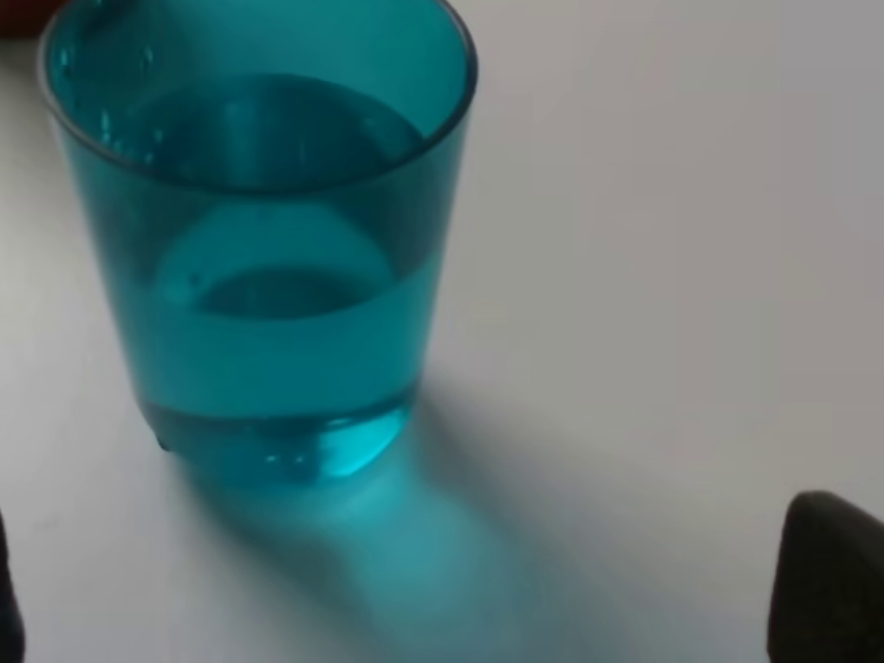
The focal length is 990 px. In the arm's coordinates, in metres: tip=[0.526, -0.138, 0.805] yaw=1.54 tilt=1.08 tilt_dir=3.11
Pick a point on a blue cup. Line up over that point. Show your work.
Blue cup: pixel (260, 95)
Spot straight below the gripper: below the image
Gap right in the image ≈ -0.022 m
Gap up in the image ≈ 0.104 m
Image right, in the arm's axes = (cos(yaw), sin(yaw)) = (cos(1.54), sin(1.54)) = (0.031, 1.000)
Image up, in the arm's axes = (-sin(yaw), cos(yaw)) = (-1.000, 0.031)
Move = gap right × image right + gap up × image up = -0.022 × (0.031, 1.000) + 0.104 × (-1.000, 0.031) = (-0.105, -0.019) m
Target = tip + move = (0.526, -0.138) + (-0.105, -0.019) = (0.421, -0.157) m
Length of the move = √((-0.105)² + (-0.019)²) = 0.107 m
Lined up to begin with (within 0.02 m)? 0.107 ≥ 0.02, so no
